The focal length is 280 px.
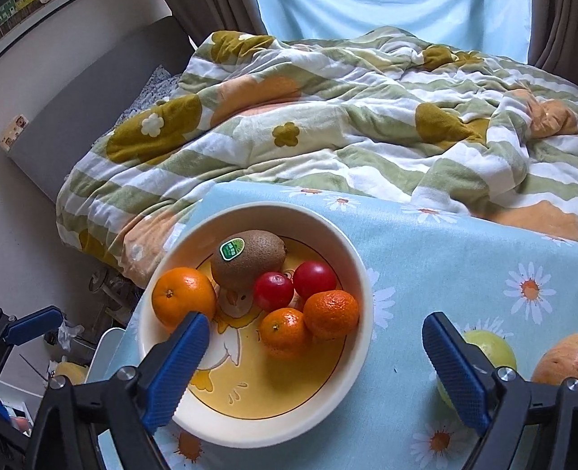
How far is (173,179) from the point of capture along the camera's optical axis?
26.73 inches

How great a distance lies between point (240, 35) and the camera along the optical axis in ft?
2.665

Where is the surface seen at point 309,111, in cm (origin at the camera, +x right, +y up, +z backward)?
(4.4, 29.4, -61.3)

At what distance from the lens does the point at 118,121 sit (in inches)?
37.01

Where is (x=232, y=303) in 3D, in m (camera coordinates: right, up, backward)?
(-0.050, -0.060, -0.234)

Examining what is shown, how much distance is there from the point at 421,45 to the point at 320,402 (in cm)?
110.3

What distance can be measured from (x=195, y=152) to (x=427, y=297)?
0.653m

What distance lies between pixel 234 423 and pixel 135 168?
2.543 feet

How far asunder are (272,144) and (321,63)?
307 mm

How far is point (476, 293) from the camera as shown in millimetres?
179

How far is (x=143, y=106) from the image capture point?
3.151 ft

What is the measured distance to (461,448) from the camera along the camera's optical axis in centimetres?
12.0

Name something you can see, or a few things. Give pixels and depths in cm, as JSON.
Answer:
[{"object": "green apple", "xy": [495, 349], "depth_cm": 11.6}]

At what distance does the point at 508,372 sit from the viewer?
0.195 feet

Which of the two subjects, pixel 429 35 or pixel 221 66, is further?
pixel 429 35

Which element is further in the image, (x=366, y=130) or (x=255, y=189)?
(x=366, y=130)

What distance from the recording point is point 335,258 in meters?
0.209

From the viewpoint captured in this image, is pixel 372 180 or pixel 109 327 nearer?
pixel 372 180
